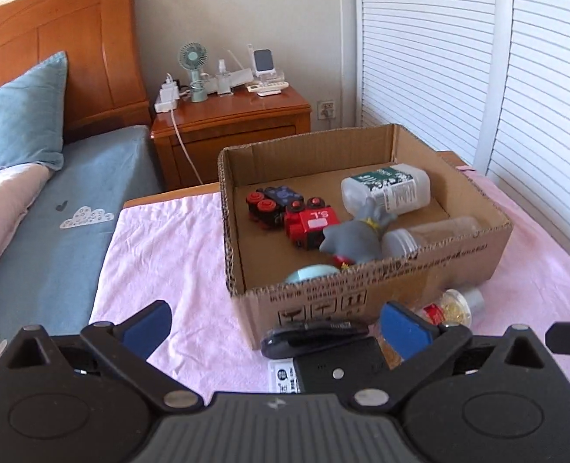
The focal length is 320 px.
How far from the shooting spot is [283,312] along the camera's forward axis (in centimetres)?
22.8

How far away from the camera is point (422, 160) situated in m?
0.381

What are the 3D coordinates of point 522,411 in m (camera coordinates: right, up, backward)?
(0.050, -0.037, -0.046)

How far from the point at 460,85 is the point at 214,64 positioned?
0.865m

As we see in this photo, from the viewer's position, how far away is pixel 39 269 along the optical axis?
0.461 meters

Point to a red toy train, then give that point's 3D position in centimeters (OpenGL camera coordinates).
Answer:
[313, 222], at (2.7, 0.9, -31.1)

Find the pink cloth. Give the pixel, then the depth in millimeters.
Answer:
(176, 248), 363 millimeters

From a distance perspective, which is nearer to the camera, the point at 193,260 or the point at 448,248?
the point at 448,248

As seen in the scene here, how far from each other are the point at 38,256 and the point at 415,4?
114.5cm

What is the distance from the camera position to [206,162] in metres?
0.931

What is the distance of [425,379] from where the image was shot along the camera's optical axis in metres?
0.066

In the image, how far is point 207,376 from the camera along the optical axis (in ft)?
0.791

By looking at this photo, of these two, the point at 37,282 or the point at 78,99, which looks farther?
the point at 78,99

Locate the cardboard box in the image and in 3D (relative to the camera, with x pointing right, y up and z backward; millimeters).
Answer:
(371, 296), at (67, -50, -241)

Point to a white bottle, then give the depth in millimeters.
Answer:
(386,190), 317 millimeters

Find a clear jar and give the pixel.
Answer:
[432,233]

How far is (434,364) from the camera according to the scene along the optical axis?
0.233ft

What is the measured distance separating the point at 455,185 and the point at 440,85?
0.620 metres

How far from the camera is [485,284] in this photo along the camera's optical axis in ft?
0.941

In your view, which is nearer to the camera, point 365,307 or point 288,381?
point 288,381

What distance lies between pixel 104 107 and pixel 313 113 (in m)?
0.858

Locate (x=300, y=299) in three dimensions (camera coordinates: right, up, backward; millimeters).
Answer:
(11, -47, -223)
